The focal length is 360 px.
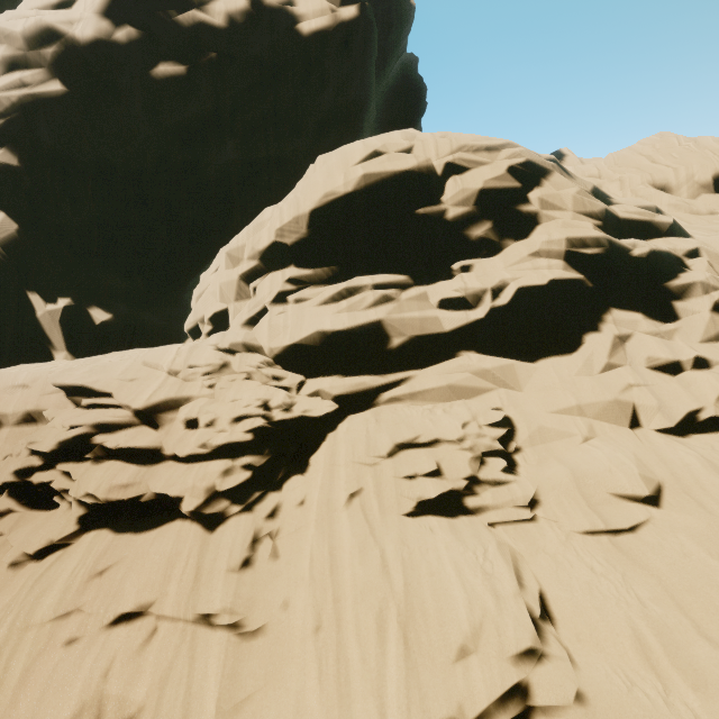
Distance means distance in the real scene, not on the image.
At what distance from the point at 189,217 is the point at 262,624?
1061 inches

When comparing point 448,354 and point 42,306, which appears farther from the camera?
point 42,306

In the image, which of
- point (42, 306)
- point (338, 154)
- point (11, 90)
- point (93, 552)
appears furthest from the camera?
point (11, 90)

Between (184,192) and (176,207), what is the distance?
3.90 feet

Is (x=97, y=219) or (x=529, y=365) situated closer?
(x=529, y=365)

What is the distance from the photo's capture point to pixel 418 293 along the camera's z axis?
14.1 m

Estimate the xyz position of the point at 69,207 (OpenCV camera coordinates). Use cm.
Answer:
(-1847, -968, 2286)

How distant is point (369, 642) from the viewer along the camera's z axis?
6.90m

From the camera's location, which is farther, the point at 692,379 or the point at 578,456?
the point at 692,379

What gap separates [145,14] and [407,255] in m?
25.3

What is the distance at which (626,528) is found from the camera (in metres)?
8.94

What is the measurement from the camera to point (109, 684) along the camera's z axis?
645 centimetres

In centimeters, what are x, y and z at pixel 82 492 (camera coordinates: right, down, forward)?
(-681, 327, 884)

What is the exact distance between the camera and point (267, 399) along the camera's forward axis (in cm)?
1174

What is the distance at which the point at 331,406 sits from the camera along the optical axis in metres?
12.4

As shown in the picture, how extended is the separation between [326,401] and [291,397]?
1.21 m

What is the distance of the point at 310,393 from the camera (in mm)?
12750

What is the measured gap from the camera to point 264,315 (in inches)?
588

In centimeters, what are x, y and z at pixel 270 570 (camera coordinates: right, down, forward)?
(-198, 467, 796)

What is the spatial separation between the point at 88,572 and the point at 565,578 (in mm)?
10588

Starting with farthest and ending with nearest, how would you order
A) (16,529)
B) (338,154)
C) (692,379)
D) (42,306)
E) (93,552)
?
(42,306)
(338,154)
(692,379)
(16,529)
(93,552)

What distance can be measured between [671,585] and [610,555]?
1.11 m

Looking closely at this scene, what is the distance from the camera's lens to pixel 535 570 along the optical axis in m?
8.30
